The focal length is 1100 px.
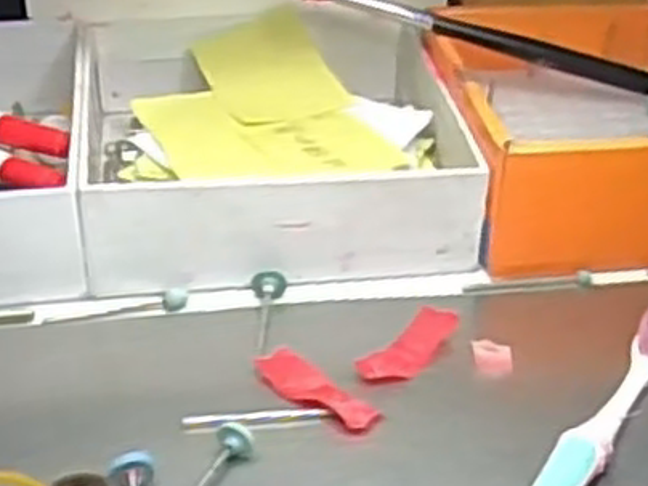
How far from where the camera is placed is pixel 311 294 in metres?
0.369

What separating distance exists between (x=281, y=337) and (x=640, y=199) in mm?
130

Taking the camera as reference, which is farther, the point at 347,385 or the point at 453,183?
the point at 453,183

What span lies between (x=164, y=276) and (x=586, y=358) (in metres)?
0.136

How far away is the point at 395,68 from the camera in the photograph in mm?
473

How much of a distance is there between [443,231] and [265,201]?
6.1 cm

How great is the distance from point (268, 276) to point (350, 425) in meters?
0.072

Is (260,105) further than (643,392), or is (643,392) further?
(260,105)

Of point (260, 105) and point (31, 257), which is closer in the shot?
point (31, 257)

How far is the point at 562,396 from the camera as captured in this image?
1.039ft

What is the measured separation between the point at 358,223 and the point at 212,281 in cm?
5.1

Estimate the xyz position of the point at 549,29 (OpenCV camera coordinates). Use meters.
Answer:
(0.094, -0.089, 0.450)

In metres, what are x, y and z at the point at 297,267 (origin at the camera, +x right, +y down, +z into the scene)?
(-0.009, 0.008, 0.363)

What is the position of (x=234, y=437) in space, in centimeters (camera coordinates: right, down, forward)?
(-2.3, 5.1, 29.2)

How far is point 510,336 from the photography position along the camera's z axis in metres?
0.344

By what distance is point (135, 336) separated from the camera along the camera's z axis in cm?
34.9

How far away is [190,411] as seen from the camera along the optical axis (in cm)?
31.3

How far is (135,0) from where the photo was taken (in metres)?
0.452

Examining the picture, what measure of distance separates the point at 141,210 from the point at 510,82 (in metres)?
0.174

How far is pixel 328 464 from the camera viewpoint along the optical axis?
29.6 centimetres

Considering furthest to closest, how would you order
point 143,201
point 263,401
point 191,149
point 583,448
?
point 191,149, point 143,201, point 263,401, point 583,448

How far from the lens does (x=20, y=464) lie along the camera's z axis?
29.9 centimetres

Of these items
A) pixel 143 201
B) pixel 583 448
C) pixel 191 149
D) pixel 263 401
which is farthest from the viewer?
pixel 191 149
